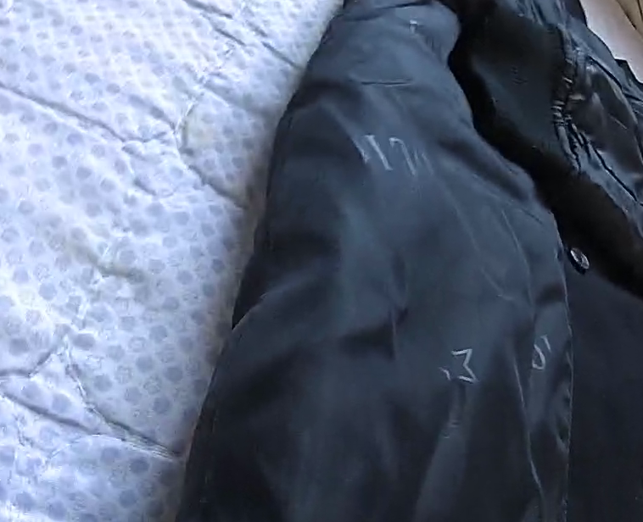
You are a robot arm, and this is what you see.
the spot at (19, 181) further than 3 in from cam Yes.
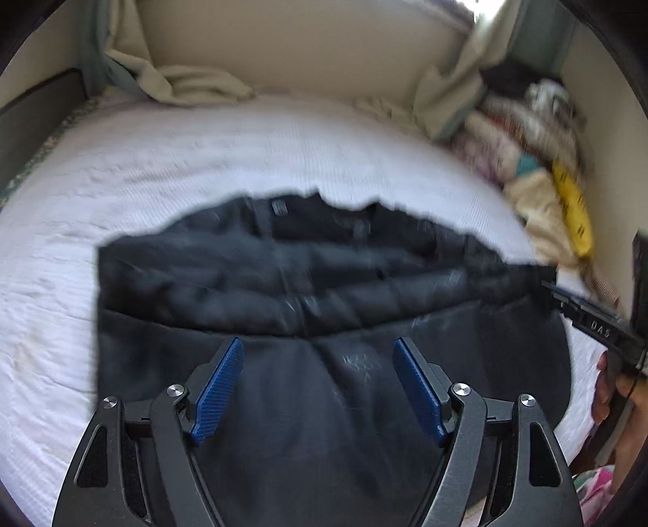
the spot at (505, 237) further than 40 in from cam No.
